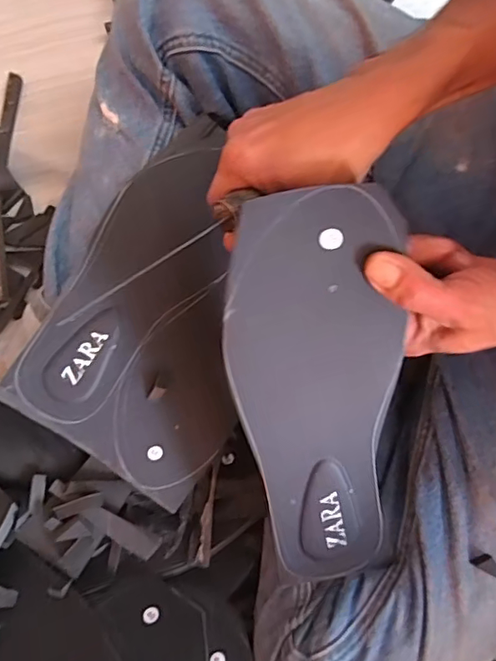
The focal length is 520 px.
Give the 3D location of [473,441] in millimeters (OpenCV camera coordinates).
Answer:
(160, 79, 368)

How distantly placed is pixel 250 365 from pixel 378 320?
0.247 ft

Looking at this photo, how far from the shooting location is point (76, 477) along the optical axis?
42.3cm

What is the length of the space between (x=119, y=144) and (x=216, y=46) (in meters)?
0.103

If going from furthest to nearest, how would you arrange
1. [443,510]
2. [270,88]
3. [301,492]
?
1. [270,88]
2. [443,510]
3. [301,492]

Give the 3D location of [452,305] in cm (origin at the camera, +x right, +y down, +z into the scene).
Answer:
(10.6, -1.2, 26.8)

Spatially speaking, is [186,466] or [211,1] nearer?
[211,1]

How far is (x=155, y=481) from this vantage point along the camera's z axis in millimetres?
413

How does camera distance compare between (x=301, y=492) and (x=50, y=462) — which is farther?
(x=50, y=462)

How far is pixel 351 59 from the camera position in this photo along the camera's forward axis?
377 mm

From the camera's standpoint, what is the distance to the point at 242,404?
296mm

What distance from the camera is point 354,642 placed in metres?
0.331

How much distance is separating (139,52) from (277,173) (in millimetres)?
188

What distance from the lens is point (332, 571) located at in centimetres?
35.4

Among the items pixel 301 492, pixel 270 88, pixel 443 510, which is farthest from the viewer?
pixel 270 88

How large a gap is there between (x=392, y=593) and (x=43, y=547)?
258 millimetres

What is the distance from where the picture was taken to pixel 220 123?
0.406 meters

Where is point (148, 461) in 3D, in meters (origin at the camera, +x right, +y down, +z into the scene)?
(-0.078, 0.104, 0.412)

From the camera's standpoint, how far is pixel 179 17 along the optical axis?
0.360 metres

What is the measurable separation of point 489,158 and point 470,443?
0.210 metres

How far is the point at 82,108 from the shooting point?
0.542 metres

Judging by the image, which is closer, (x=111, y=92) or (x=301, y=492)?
(x=301, y=492)

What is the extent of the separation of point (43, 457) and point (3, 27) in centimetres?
45.7
